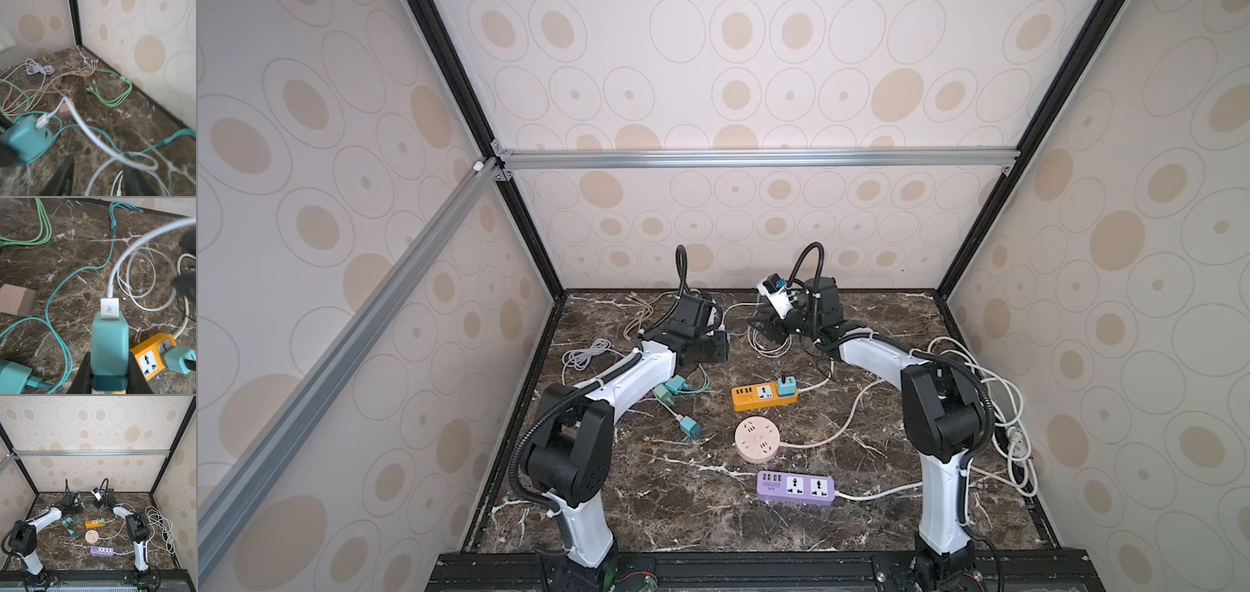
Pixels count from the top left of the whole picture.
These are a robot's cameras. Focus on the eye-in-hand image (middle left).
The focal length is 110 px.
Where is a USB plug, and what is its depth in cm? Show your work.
Pixel: (109, 308)
Edges: (109, 298), (109, 318)
Span in pixels = 318 - 298 = 20 px
Actual span ≈ 1.3 cm
Distance = focal length * actual span / span in pixels = 110 * 1.3 / 20 = 7.2 cm
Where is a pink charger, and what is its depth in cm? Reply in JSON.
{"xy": [15, 299], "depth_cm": 16.6}
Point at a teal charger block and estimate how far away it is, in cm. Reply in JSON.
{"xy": [110, 343], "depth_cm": 7.1}
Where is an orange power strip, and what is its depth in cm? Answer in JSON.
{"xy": [151, 355], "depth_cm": 21.6}
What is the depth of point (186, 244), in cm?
11.1
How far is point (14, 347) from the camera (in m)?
0.175
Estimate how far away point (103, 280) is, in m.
0.248
